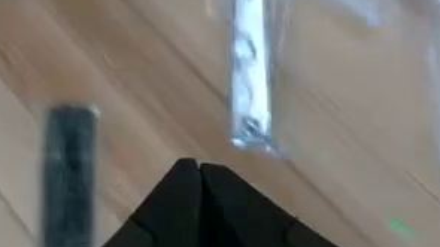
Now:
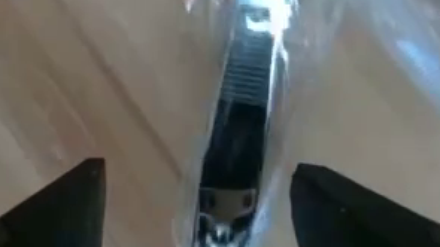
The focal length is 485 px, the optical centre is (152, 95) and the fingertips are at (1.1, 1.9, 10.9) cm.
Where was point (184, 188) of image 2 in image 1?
[226, 107]
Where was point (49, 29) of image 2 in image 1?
[141, 34]
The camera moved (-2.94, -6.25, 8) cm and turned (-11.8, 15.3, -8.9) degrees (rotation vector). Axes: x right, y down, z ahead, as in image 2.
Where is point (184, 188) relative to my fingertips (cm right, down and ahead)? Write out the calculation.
Match in image 1: (226, 107)
Lens distortion: small
Corrected for the turn = (226, 107) rotated by (11.8, -15.3, 8.9) degrees = (101, 7)
Parallax in y = 7 - 188 = -181 px
Pixels from centre = 7 - 95 = -88 px
Depth = (focal length × move down - pixels from centre × move ahead) / parallax = (485 × (-6.25) - (-88) × 8) / (-181) = (-3031.25 - (-704)) / (-181) = -2327.25 / (-181) = 12.9 cm
Right of the camera = (x - centre x) × depth / focal length = (184 - 152) × 12.9 / 485 = 0.9 cm
Down from the camera = (y - centre y) × depth / focal length = (188 - 95) × 12.9 / 485 = 2.5 cm
From the fingertips = (right, down, depth) - fingertips = (0.9, 2.5, 12.9) - (1.1, 1.9, 10.9) = (-0.2, 0.6, 2.0) cm
If I closed now, would that point be between the fingertips? no
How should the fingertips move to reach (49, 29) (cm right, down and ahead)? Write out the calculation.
Match in image 1: (141, 34)
Lens distortion: small
Corrected for the turn = (141, 34) rotated by (11.8, -15.3, 8.9) degrees = (23, -89)
Parallax in y = -89 - 29 = -118 px
Pixels from centre = -89 - 95 = -184 px
Depth = (focal length × move down - pixels from centre × move ahead) / parallax = (485 × (-6.25) - (-184) × 8) / (-118) = (-3031.25 - (-1472)) / (-118) = -1559.25 / (-118) = 13.2 cm
Right of the camera = (x - centre x) × depth / focal length = (49 - 152) × 13.2 / 485 = -2.8 cm
Down from the camera = (y - centre y) × depth / focal length = (29 - 95) × 13.2 / 485 = -1.8 cm
From the fingertips = (right, down, depth) - fingertips = (-2.8, -1.8, 13.2) - (1.1, 1.9, 10.9) = (-3.9, -3.7, 2.3) cm
If I closed now, would that point be between the fingertips? no
